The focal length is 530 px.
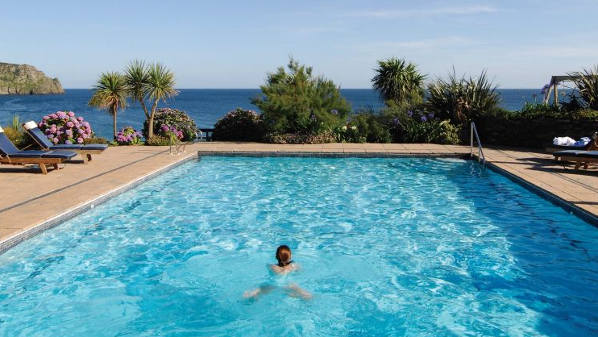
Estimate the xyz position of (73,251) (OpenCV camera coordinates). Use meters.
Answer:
(-3.17, 1.17, 7.49)

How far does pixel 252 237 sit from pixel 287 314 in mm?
2675

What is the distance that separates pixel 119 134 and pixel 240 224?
10.6 meters

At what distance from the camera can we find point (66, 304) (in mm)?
5998

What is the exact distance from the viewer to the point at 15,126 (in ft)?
53.6

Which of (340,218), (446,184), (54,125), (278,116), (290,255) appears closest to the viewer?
(290,255)

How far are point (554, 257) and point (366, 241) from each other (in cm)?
265

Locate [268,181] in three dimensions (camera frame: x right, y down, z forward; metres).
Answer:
(-0.73, 0.32, 12.82)

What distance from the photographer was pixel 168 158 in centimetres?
1476

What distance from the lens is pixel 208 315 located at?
582cm

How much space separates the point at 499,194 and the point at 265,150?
7537mm

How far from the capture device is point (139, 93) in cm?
1832

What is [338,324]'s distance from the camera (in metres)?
5.64

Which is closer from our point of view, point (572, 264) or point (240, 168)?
point (572, 264)

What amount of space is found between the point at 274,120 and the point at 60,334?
1396cm

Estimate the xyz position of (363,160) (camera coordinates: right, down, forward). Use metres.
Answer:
(1.90, -0.23, 15.84)

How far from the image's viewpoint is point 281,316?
5.81 m

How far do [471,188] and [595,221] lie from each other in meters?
3.90

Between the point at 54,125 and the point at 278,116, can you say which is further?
the point at 278,116

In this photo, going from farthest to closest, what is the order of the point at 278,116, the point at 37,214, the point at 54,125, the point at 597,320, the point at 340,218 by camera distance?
the point at 278,116, the point at 54,125, the point at 340,218, the point at 37,214, the point at 597,320

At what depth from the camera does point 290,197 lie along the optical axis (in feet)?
36.6

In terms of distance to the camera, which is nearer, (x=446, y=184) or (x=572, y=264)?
(x=572, y=264)

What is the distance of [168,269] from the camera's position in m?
7.07
